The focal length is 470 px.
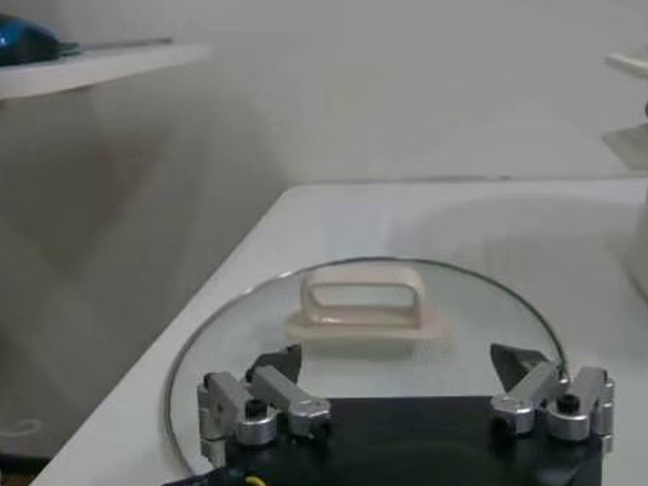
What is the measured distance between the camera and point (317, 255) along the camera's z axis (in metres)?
0.50

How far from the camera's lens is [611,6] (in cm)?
53.8

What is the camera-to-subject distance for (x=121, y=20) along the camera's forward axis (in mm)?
677

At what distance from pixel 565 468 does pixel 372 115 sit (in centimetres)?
58.7

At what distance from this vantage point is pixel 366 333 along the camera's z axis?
327mm

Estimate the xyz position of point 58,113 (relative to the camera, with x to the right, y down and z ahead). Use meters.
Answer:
(-0.404, -0.197, 0.760)

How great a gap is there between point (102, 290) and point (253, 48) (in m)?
0.52

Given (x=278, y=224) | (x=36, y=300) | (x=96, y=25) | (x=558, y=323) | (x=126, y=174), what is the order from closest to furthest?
(x=558, y=323) < (x=278, y=224) < (x=96, y=25) < (x=126, y=174) < (x=36, y=300)

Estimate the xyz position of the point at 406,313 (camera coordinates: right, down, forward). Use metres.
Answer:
(0.058, 0.049, 0.325)

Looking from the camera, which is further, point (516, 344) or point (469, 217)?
point (469, 217)

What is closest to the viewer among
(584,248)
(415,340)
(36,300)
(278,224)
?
(415,340)

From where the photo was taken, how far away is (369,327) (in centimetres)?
32.9

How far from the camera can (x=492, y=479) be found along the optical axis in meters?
0.12

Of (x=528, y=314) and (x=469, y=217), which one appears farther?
(x=469, y=217)

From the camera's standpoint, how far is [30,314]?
958 mm

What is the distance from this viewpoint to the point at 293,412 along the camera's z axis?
15.3cm

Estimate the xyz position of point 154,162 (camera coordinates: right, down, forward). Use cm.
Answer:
(-26.2, -12.5, 76.4)

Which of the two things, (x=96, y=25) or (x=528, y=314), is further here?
(x=96, y=25)

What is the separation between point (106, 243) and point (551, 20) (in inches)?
30.22

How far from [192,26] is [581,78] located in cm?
52.5

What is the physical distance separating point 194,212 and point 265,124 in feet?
0.65

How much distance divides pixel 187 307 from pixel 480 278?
267mm

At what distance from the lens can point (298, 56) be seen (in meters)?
0.65
